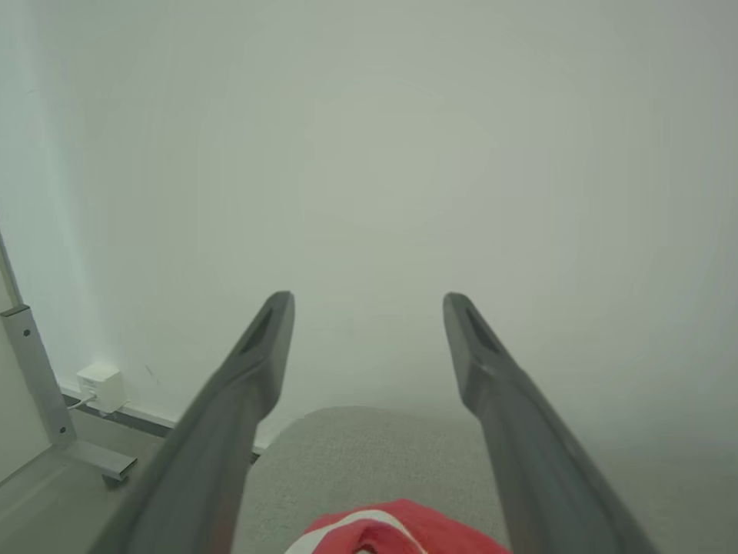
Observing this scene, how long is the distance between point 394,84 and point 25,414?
85.1 centimetres

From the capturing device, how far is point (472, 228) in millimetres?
499

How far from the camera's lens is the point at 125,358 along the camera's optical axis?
760mm

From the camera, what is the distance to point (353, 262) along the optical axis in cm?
55.9

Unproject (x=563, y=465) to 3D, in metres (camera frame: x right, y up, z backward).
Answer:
(0.032, -0.031, -0.061)

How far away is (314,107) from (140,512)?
539 millimetres

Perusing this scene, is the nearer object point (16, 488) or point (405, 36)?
point (405, 36)

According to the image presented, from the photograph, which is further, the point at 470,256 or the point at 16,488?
the point at 16,488

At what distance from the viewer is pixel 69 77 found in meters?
0.625

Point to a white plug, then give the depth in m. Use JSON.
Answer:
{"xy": [101, 385], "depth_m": 0.757}

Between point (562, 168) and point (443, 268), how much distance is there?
185 millimetres

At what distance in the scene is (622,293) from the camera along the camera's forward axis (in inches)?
18.26

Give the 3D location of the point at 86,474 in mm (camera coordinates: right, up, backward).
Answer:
(-570, -398, -694)

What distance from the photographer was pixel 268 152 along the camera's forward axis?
1.814 feet

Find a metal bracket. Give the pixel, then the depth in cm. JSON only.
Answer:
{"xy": [38, 376], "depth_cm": 65.2}

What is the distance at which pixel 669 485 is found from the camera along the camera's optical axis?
33.3 cm

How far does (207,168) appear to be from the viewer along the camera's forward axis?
0.590 meters

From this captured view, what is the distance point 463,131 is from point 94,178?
650 millimetres

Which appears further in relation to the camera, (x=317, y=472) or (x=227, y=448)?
(x=317, y=472)
